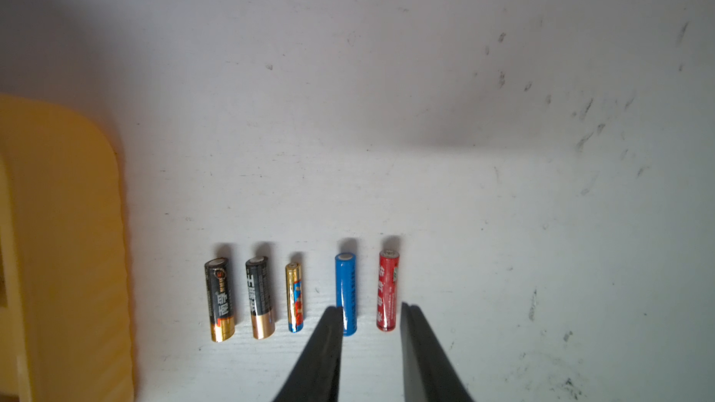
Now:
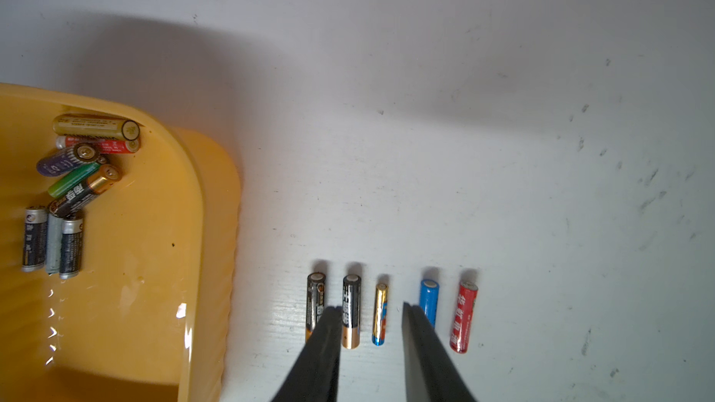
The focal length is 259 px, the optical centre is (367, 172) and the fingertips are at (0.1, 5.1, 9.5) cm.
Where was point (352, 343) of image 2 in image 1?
[264, 331]
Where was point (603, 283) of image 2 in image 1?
[544, 237]
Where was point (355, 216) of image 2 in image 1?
[255, 189]
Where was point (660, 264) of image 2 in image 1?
[606, 209]
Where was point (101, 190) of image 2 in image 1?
out of view
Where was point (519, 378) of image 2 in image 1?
[461, 353]
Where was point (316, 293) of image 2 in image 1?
[214, 280]
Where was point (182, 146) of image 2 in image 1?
out of view
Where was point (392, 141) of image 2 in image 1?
[286, 99]
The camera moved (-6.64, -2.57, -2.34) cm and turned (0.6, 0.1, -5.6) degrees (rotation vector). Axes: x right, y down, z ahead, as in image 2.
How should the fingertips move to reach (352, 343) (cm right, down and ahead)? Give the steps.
Match in image 1: (264, 331)
Lens distortion: small
With the camera's turn undone = (264, 331) rotated by (-0.6, -0.1, 5.6) degrees = (248, 324)
Parallax in x = 248 − 352 = -104 px
Pixels from centre = 248 − 367 = -119 px
Depth = (focal length × move right − pixels from centre × move ahead) ÷ parallax = (259 × (-6.64) − (-119) × (-2.34)) ÷ (-104) = (-1719.76 − 278.46) ÷ (-104) = -1998.22 ÷ (-104) = 19.2 cm
Right of the camera ≈ -1.1 cm
Down from the camera ≈ 11.8 cm
Offset = (right, down, depth) − fingertips = (-1.1, 11.8, 19.2) − (0.1, 5.1, 9.5) = (-1.2, 6.7, 9.7) cm
Between the fingers? no
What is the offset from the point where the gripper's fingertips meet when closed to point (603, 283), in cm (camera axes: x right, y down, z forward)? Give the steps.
Match in image 1: (544, 237)
Lens distortion: small
With the camera's turn undone = (544, 237) rotated by (-0.6, -0.1, 5.6) degrees = (537, 257)
Parallax in x = 537 − 603 = -66 px
Pixels from centre = 537 − 367 = 170 px
Depth = (focal length × move right − pixels from centre × move ahead) ÷ parallax = (259 × (-6.64) − 170 × (-2.34)) ÷ (-66) = (-1719.76 − (-397.8)) ÷ (-66) = -1321.96 ÷ (-66) = 20.0 cm
Right of the camera ≈ 18.3 cm
Down from the camera ≈ 8.0 cm
Offset = (right, down, depth) − fingertips = (18.3, 8.0, 20.0) − (0.1, 5.1, 9.5) = (18.2, 2.9, 10.5) cm
Between the fingers? no
